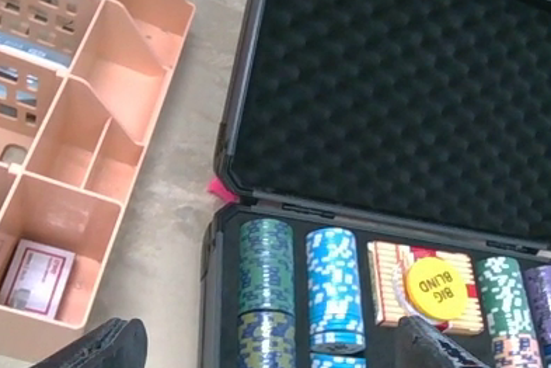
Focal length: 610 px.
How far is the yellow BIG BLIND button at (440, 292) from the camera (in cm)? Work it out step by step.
Actual size ≈ 5.0 cm
Edges: (412, 265), (461, 313)
Size in pixels = √((461 − 412)² + (313 − 265)²) = 69 px
Distance from the camera = focal length × actual size ÷ size in pixels = 610 × 5.0 ÷ 69 = 44.2 cm
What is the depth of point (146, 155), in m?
0.49
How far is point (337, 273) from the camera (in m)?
0.43
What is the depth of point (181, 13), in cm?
53.2
